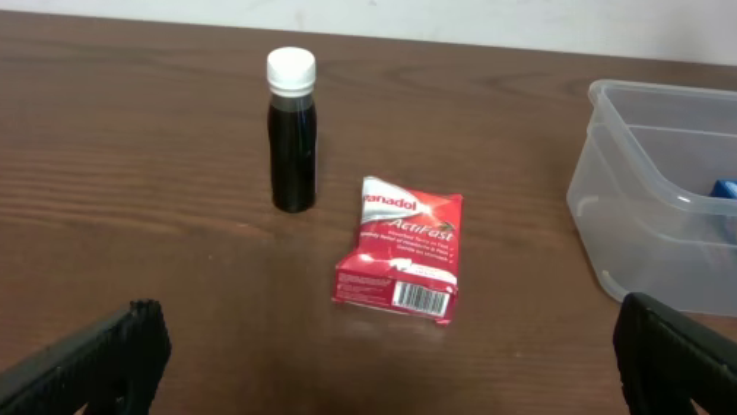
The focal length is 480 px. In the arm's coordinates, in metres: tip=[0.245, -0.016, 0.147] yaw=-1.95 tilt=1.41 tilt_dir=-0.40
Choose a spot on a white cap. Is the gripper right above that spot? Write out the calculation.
White cap: at (291, 62)
Where the gripper would land: below the image
Offset right in the image ≈ -0.049 m
Offset up in the image ≈ 0.205 m
Image right, in the arm's axes = (cos(yaw), sin(yaw)) = (cos(-1.95), sin(-1.95)) = (-0.370, -0.929)
Image up, in the arm's axes = (-sin(yaw), cos(yaw)) = (0.929, -0.370)
Move = offset right · image right + offset up · image up = -0.049 · (-0.370, -0.929) + 0.205 · (0.929, -0.370) = (0.209, -0.030) m
New position = tip + move = (0.245, -0.016) + (0.209, -0.030) = (0.454, -0.046) m
Distance to move = √(0.209² + (-0.030)²) = 0.211 m
Lined up (within 0.02 m)? 0.211 ≥ 0.02, so no
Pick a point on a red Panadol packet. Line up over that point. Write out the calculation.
Red Panadol packet: at (397, 273)
Where the gripper would land: below the image
Offset right in the image ≈ 0.024 m
Offset up in the image ≈ 0.120 m
Image right, in the arm's axes = (cos(yaw), sin(yaw)) = (cos(-1.95), sin(-1.95)) = (-0.370, -0.929)
Image up, in the arm's axes = (-sin(yaw), cos(yaw)) = (0.929, -0.370)
Move = offset right · image right + offset up · image up = 0.024 · (-0.370, -0.929) + 0.120 · (0.929, -0.370) = (0.103, -0.067) m
New position = tip + move = (0.245, -0.016) + (0.103, -0.067) = (0.348, -0.083) m
Distance to move = √(0.103² + (-0.067)²) = 0.123 m
Lined up before the move (within 0.02 m)? 0.123 ≥ 0.02, so no
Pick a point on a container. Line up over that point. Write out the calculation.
Container: at (676, 138)
Where the gripper would land: below the image
Offset right in the image ≈ 0.222 m
Offset up in the image ≈ 0.222 m
Image right, in the arm's axes = (cos(yaw), sin(yaw)) = (cos(-1.95), sin(-1.95)) = (-0.370, -0.929)
Image up, in the arm's axes = (-sin(yaw), cos(yaw)) = (0.929, -0.370)
Move = offset right · image right + offset up · image up = 0.222 · (-0.370, -0.929) + 0.222 · (0.929, -0.370) = (0.124, -0.288) m
New position = tip + move = (0.245, -0.016) + (0.124, -0.288) = (0.369, -0.304) m
Distance to move = √(0.124² + (-0.288)²) = 0.314 m
Lined up before the move (within 0.02 m)? 0.314 ≥ 0.02, so no
